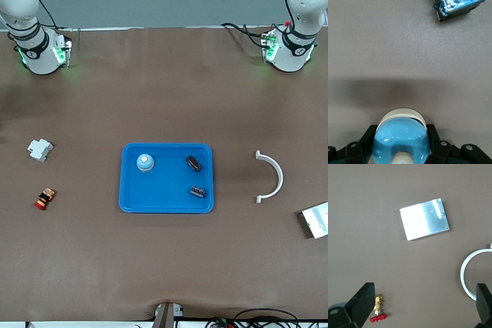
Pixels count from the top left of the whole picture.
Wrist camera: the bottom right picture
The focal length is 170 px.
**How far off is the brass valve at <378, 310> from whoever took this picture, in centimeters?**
53.1 centimeters

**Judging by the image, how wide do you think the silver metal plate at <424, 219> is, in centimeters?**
13.2 centimeters

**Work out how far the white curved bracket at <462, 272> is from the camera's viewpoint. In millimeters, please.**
525 millimeters

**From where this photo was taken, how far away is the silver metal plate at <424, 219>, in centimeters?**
52.2 centimeters

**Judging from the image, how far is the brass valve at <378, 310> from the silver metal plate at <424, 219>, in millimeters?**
317 millimeters

